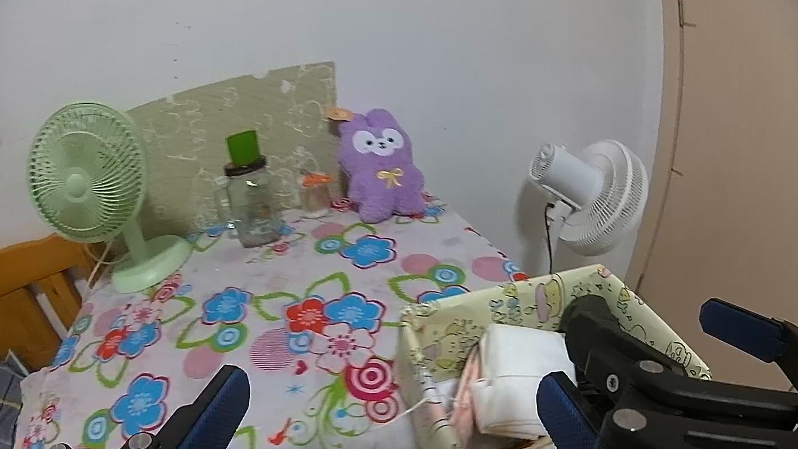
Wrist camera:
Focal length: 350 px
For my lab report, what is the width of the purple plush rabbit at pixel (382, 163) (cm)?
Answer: 12.1
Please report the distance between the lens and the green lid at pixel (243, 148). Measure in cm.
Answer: 47.9
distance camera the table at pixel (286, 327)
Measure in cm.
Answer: 38.2
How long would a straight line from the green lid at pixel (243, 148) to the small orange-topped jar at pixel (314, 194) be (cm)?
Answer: 16.3
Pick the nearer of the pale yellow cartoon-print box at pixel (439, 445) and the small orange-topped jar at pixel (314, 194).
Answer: pale yellow cartoon-print box
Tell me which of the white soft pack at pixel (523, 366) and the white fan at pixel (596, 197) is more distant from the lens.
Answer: white fan
